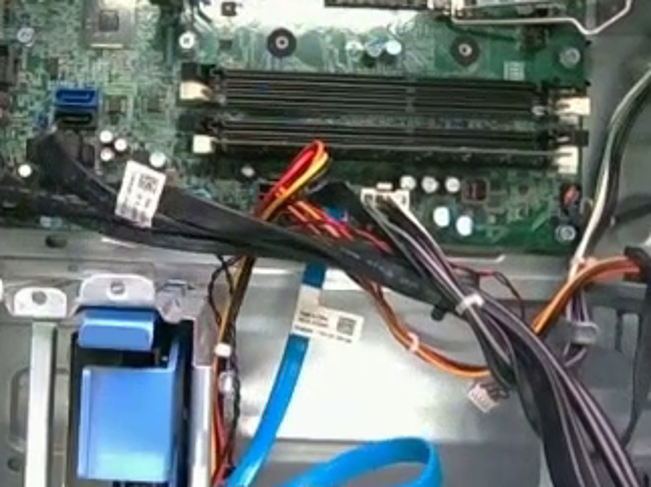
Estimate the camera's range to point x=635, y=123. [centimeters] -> Roughly 35.2 centimeters.
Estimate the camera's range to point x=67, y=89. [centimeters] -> Roughly 30.9 centimeters.
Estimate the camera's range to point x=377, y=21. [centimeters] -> Roughly 33.2 centimeters.
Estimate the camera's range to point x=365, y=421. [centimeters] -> Roughly 34.8 centimeters.
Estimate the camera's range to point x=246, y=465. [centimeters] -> Roughly 27.6 centimeters.
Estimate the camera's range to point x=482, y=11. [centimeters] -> Roughly 33.4 centimeters.
